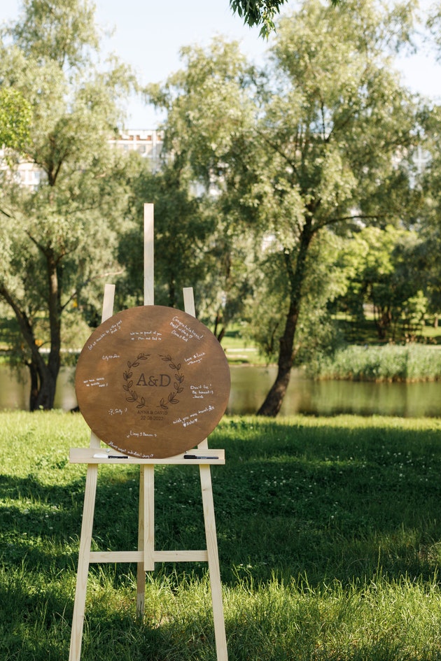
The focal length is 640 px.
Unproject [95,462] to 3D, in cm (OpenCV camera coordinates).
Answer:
(-70, 74, 354)

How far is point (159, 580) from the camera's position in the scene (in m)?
4.67

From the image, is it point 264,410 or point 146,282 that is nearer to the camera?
point 146,282

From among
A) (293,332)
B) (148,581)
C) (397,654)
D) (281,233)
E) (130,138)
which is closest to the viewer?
(397,654)

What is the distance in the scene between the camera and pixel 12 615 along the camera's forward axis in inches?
159

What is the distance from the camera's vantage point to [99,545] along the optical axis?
18.3 ft

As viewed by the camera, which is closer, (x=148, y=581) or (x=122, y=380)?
(x=122, y=380)

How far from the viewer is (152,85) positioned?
2352 cm

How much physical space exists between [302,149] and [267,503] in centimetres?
1178

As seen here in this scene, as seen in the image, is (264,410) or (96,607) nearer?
(96,607)

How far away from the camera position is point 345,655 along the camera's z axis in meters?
3.61

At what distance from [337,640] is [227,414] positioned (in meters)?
18.6

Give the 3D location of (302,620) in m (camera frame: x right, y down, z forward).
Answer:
(0.52, 1.84, 3.97)

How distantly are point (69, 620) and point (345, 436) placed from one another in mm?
7297

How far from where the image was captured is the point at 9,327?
927 inches

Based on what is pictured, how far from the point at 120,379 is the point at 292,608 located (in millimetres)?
1912

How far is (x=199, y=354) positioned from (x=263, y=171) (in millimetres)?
12338

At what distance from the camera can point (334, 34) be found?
17.1 m

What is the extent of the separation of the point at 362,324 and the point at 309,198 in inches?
1870

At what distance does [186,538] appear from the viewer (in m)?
5.71

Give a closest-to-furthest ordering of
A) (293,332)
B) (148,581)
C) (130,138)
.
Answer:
(148,581)
(293,332)
(130,138)

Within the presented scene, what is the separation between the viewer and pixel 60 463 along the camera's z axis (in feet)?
25.8

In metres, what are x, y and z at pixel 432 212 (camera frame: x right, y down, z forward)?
(5.83, -3.25, 17.80)
